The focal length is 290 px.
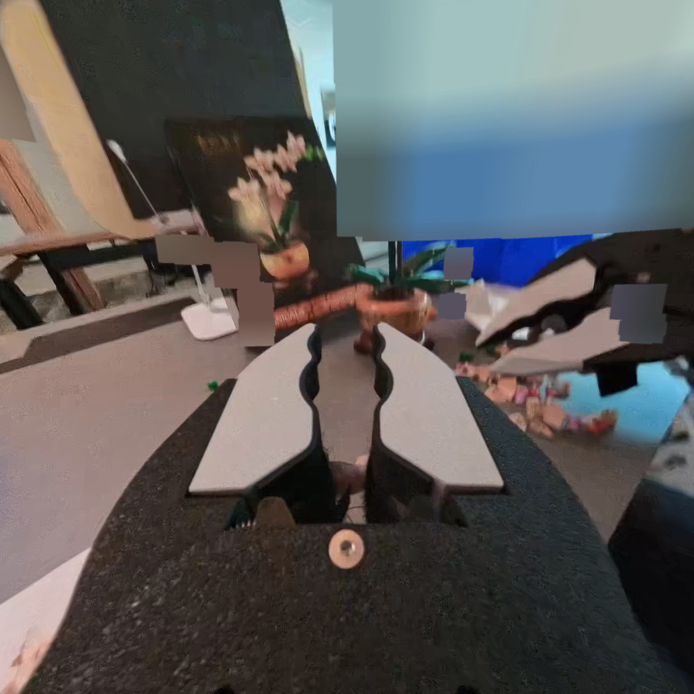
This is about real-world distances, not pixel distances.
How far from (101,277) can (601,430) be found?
4.311 m

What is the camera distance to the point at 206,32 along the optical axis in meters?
0.372

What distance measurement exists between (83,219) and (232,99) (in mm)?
4769

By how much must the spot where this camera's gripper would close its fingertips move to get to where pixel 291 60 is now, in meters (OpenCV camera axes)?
(-0.082, -0.415, 0.286)

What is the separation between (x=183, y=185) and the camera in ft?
1.110

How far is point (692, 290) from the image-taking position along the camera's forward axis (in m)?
0.167

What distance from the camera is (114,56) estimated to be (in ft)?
1.089

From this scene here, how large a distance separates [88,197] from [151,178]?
0.074 metres

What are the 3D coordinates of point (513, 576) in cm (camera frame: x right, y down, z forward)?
(2.6, 3.6, 4.6)

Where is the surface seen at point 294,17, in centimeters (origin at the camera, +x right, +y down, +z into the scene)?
(-69.8, -437.0, 386.2)

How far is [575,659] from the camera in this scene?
38 millimetres

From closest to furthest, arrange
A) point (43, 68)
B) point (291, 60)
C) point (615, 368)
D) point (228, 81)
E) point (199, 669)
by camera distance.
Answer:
point (199, 669)
point (615, 368)
point (43, 68)
point (228, 81)
point (291, 60)

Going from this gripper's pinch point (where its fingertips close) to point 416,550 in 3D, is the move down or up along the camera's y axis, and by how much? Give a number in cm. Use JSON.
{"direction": "down", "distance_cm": 4.3}

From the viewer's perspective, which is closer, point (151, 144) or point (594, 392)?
point (594, 392)

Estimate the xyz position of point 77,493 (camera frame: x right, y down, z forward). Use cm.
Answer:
(-20.5, 11.1, 22.1)

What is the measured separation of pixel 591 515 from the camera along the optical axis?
6.93 inches

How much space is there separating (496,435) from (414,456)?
0.075 ft

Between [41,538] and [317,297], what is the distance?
31.6 centimetres

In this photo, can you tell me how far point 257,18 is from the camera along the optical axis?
1.310ft

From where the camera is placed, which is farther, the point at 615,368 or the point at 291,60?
the point at 291,60

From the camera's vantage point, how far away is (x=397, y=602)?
0.043 meters

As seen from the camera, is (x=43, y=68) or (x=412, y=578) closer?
(x=412, y=578)

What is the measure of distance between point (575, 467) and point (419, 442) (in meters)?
0.203

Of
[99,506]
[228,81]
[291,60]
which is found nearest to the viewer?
[99,506]

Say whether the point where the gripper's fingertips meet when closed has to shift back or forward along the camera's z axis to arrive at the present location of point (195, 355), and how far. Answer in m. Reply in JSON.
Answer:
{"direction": "forward", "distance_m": 0.245}

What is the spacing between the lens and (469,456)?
69 mm

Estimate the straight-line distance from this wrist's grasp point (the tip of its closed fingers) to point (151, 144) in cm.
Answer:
40.5
